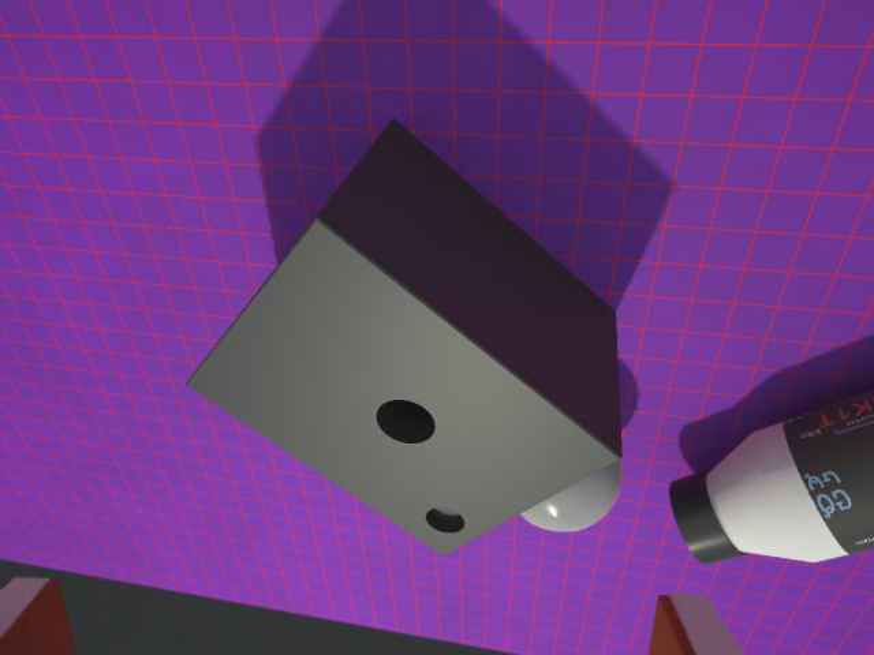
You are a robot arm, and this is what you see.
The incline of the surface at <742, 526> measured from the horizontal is 37 degrees.
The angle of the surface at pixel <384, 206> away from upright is 0 degrees.
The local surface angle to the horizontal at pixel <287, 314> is 0 degrees.
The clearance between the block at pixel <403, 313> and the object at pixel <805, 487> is 5.9 cm.
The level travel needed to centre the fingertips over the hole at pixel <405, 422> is 3.6 cm.
